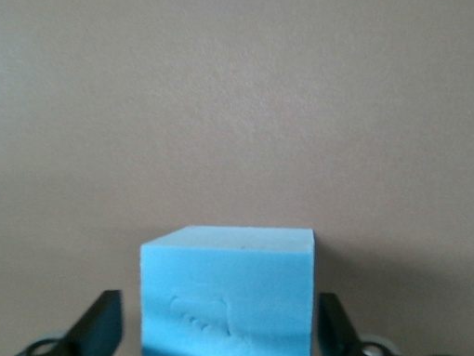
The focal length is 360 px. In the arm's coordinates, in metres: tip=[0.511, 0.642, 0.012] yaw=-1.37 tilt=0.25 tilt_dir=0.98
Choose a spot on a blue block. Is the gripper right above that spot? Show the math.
Blue block: pixel (226, 304)
Where the gripper would land: (223, 302)
Error right in the image ≈ 0.012 m
Error up in the image ≈ 0.012 m
Image right, in the arm's axes = (cos(yaw), sin(yaw)) = (cos(-1.37), sin(-1.37)) = (0.199, -0.980)
Image up, in the arm's axes = (-sin(yaw), cos(yaw)) = (0.980, 0.199)
Move = error right * image right + error up * image up = 0.012 * (0.199, -0.980) + 0.012 * (0.980, 0.199) = (0.014, -0.009) m
New position = tip + move = (0.511, 0.642) + (0.014, -0.009) = (0.525, 0.633) m
Length of the move = sqrt(0.014^2 + (-0.009)^2) = 0.017 m
Lined up (within 0.02 m)? 0.017 < 0.02, so yes
